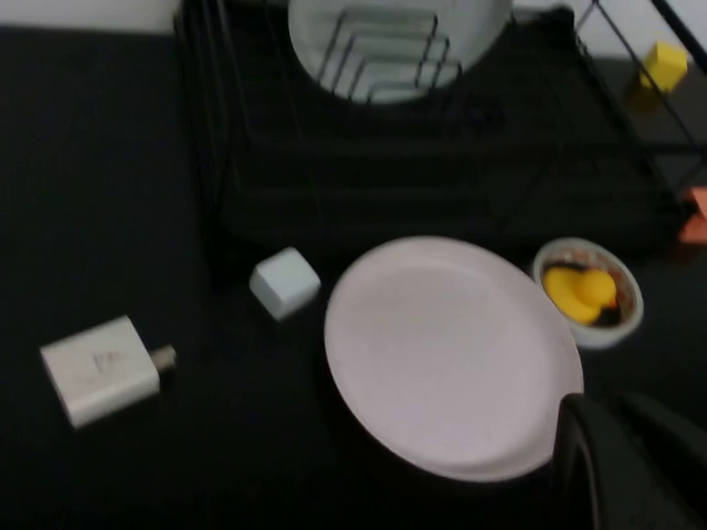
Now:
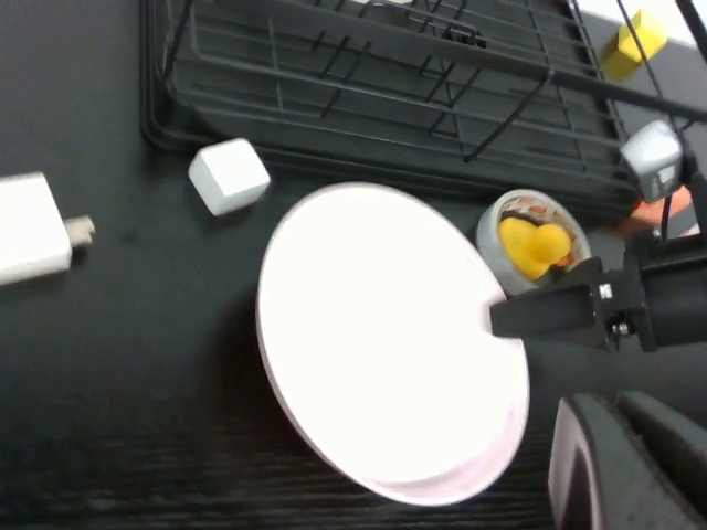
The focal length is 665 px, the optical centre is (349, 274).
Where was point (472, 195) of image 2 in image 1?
[512, 256]
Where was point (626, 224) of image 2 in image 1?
[677, 249]
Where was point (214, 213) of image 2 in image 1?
[277, 319]
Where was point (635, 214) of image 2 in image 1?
[683, 239]
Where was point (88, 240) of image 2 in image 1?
[173, 365]
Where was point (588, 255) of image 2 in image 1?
[638, 291]
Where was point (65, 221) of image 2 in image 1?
[151, 353]
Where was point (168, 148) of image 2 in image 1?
[229, 268]
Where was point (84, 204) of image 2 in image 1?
[166, 332]
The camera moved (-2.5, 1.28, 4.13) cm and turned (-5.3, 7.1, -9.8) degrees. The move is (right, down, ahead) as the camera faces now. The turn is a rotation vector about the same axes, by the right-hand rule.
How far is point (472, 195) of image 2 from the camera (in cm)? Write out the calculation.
In image 1: (512, 256)
Lens distortion: small
Corrected for the turn = (512, 256) rotated by (5.3, -7.1, 9.8) degrees = (434, 216)
Disparity in x = 434 - 472 = -38 px
Pixels from centre = 434 - 349 = 85 px
Depth = (focal length * move right - pixels from centre * move ahead) / disparity = (665 * (-2.5) - 85 * 4.13) / (-38) = (-1662.5 - 351.05) / (-38) = -2013.55 / (-38) = 53.0 cm
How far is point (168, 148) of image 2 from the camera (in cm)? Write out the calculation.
In image 1: (229, 268)
Lens distortion: small
Corrected for the turn = (229, 268) rotated by (5.3, -7.1, 9.8) degrees = (149, 177)
Disparity in y = 177 - 148 = 29 px
Pixels from centre = 177 - 274 = -97 px
Depth = (focal length * move down - pixels from centre * move ahead) / disparity = (665 * 1.28 - (-97) * 4.13) / 29 = (851.2 - (-400.61)) / 29 = 1251.81 / 29 = 43.2 cm
